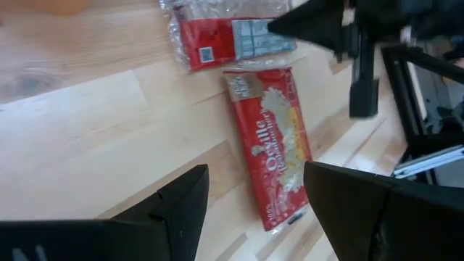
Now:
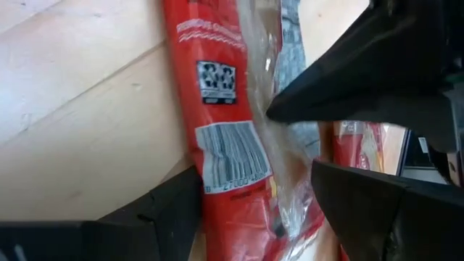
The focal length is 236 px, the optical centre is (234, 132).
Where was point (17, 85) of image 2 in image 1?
[159, 103]
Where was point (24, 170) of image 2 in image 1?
[154, 130]
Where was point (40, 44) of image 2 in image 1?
[167, 90]
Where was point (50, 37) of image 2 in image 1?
[170, 88]
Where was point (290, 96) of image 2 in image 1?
moved
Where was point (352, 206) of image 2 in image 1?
on the gripper
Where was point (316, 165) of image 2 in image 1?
on the gripper
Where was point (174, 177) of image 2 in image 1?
on the gripper
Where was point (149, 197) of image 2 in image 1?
on the gripper
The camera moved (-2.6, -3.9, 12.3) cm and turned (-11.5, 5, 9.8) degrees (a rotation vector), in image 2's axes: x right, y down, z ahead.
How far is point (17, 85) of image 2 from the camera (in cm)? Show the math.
In image 1: (159, 103)
Lens distortion: small
Corrected for the turn = (159, 103) rotated by (11.5, -5, -9.8) degrees = (124, 68)
Disparity in x = 124 - 17 = 107 px
Pixels from centre = 124 - 234 = -110 px
Depth = (focal length * move right - pixels from centre * move ahead) / disparity = (236 * (-2.6) - (-110) * 12.3) / 107 = (-613.6 - (-1353)) / 107 = 739.4 / 107 = 6.9 cm
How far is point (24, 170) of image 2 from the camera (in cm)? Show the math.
In image 1: (154, 130)
Lens distortion: small
Corrected for the turn = (154, 130) rotated by (11.5, -5, -9.8) degrees = (125, 98)
Disparity in x = 125 - 24 = 101 px
Pixels from centre = 125 - 234 = -109 px
Depth = (focal length * move right - pixels from centre * move ahead) / disparity = (236 * (-2.6) - (-109) * 12.3) / 101 = (-613.6 - (-1340.7)) / 101 = 727.1 / 101 = 7.2 cm
